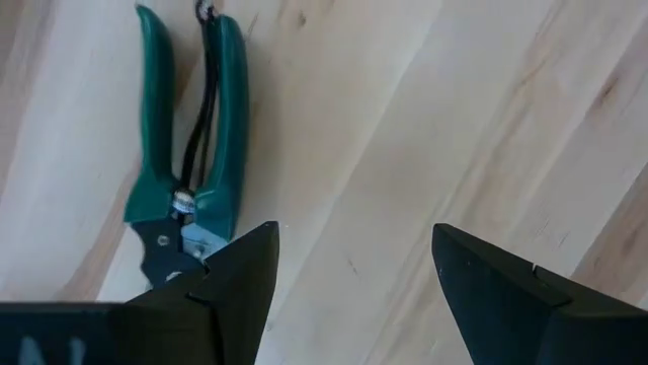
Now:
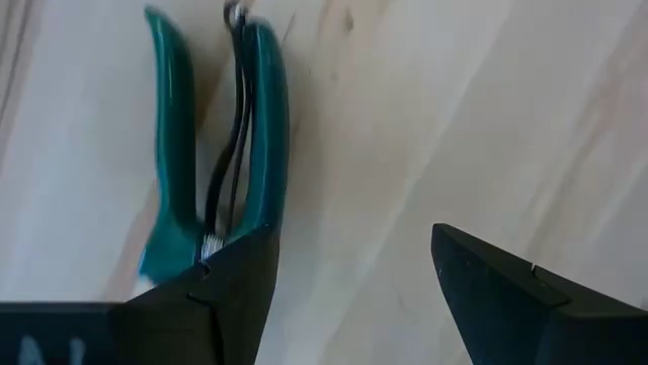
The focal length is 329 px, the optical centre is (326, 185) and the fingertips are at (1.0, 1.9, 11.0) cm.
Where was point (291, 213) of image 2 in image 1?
[252, 176]
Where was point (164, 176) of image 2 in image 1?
[146, 145]
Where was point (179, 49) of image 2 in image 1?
[162, 37]
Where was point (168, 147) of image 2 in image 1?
[150, 121]
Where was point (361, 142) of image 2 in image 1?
[312, 119]
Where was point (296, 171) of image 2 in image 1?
[256, 142]
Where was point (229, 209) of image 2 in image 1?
[199, 171]
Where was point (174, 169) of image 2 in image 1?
[155, 140]
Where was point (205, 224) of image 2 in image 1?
[179, 181]
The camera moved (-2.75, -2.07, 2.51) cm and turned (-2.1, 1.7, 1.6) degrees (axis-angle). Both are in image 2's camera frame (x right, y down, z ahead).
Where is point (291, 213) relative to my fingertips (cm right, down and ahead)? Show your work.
In image 1: (252, 176)
Lens distortion: small
Without the rotation = (252, 176) rotated by (2.1, -1.7, -1.6) degrees = (241, 166)
Disparity in x = 241 − 291 = -50 px
Pixels from centre = 241 − 326 = -85 px
Depth = (focal length × move right − pixels from centre × move ahead) ÷ disparity = (329 × (-2.75) − (-85) × 2.51) ÷ (-50) = (-904.75 − (-213.35)) ÷ (-50) = -691.4 ÷ (-50) = 13.8 cm
Right of the camera = (x − centre x) × depth ÷ focal length = (291 − 326) × 13.8 ÷ 329 = -1.5 cm
Down from the camera = (y − centre y) × depth ÷ focal length = (213 − 185) × 13.8 ÷ 329 = 1.2 cm
Offset = (right, down, depth) − fingertips = (-1.5, 1.2, 13.8) − (1.0, 1.9, 11.0) = (-2.5, -0.7, 2.8) cm
Would the fingertips close on that exact spot? no
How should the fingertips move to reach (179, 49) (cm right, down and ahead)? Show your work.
In image 1: (162, 37)
Lens distortion: small
Without the rotation = (162, 37) rotated by (2.1, -1.7, -1.6) degrees = (142, 25)
Disparity in x = 142 − 179 = -37 px
Pixels from centre = 142 − 326 = -184 px
Depth = (focal length × move right − pixels from centre × move ahead) ÷ disparity = (329 × (-2.75) − (-184) × 2.51) ÷ (-37) = (-904.75 − (-461.84)) ÷ (-37) = -442.91 ÷ (-37) = 12.0 cm
Right of the camera = (x − centre x) × depth ÷ focal length = (179 − 326) × 12.0 ÷ 329 = -5.4 cm
Down from the camera = (y − centre y) × depth ÷ focal length = (49 − 185) × 12.0 ÷ 329 = -5.0 cm
Offset = (right, down, depth) − fingertips = (-5.4, -5.0, 12.0) − (1.0, 1.9, 11.0) = (-6.4, -6.9, 1.0) cm
Would the fingertips close on that exact spot? no
